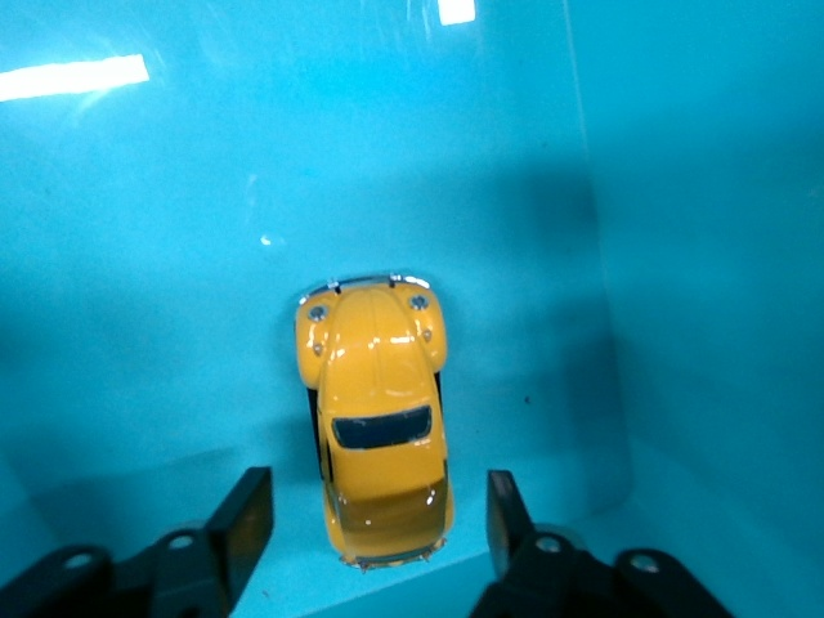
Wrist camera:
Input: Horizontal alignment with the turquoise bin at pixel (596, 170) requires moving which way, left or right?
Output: Right, no doubt.
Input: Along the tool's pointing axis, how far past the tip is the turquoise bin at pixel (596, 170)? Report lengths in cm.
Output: Around 2.1 cm forward.
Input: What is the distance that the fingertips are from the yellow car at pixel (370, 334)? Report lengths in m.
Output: Something like 0.055 m.
